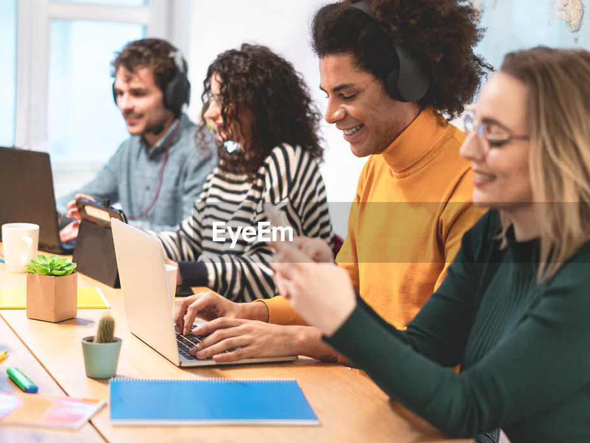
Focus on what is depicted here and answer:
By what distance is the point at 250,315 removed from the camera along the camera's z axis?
148 cm

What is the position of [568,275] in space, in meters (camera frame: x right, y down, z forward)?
(0.33, 0.07, 0.92)

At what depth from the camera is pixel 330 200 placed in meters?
3.06

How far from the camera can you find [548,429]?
0.94m

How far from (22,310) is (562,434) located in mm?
1085

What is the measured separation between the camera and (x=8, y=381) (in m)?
1.14

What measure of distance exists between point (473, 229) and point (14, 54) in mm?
2897

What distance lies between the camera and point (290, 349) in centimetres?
130

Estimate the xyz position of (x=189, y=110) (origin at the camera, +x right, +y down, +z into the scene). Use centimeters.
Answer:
(-51, -54, 376)

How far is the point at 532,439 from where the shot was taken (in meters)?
0.95

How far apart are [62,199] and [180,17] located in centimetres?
124

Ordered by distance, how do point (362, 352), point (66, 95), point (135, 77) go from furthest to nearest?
point (66, 95)
point (135, 77)
point (362, 352)

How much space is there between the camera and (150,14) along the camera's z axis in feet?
12.5

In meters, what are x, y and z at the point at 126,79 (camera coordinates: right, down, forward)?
(-0.63, -0.53, 2.91)

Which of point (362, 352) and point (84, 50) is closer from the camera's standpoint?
point (362, 352)

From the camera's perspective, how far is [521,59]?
1003 millimetres

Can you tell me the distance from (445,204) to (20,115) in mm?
2691

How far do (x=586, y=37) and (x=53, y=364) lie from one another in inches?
51.5

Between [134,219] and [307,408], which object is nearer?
[307,408]

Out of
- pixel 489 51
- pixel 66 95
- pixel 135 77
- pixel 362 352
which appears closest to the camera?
pixel 362 352

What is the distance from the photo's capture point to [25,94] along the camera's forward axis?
355 cm

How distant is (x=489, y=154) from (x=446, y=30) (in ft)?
1.74

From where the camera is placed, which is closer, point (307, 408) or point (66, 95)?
point (307, 408)
